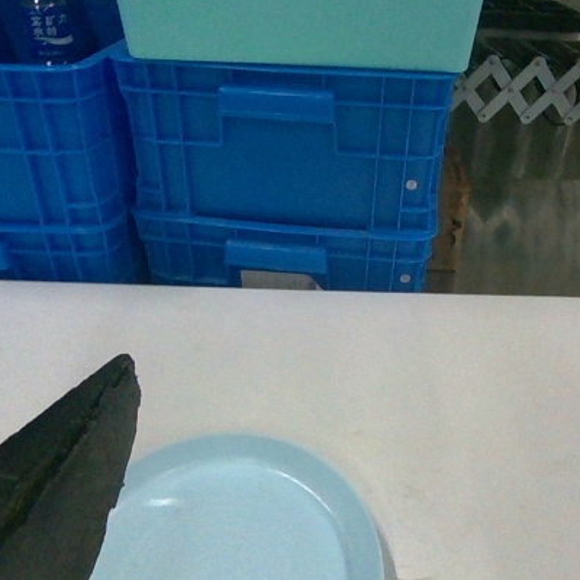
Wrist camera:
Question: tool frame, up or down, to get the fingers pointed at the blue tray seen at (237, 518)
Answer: Down.

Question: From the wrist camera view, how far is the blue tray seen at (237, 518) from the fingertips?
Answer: 30.2 cm.

